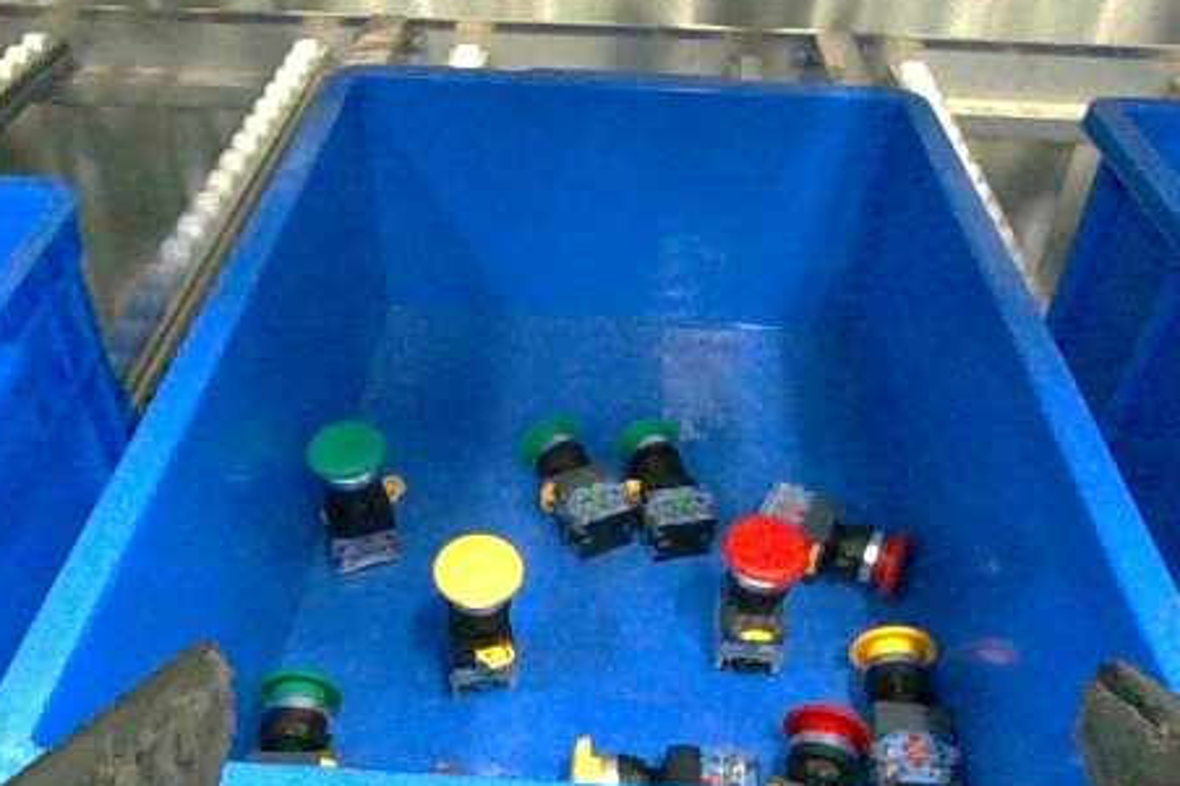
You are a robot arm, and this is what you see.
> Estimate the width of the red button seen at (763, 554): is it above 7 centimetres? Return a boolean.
False
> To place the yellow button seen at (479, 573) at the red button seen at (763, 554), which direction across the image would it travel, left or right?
Right
